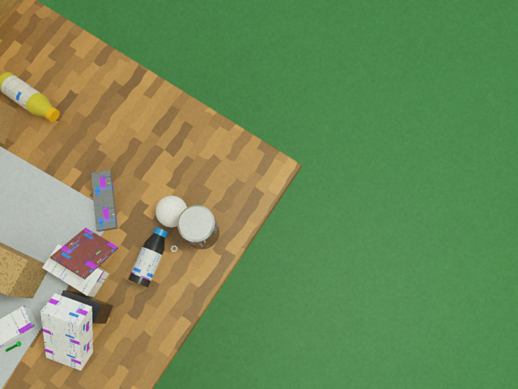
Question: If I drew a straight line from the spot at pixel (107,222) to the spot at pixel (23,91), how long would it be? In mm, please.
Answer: 357mm

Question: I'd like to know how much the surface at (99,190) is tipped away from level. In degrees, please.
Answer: 0 deg

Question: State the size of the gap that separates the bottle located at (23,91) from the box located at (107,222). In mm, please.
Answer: 156mm

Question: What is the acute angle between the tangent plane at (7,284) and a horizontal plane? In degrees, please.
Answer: 1 deg

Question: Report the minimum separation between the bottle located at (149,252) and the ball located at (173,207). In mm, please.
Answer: 10mm

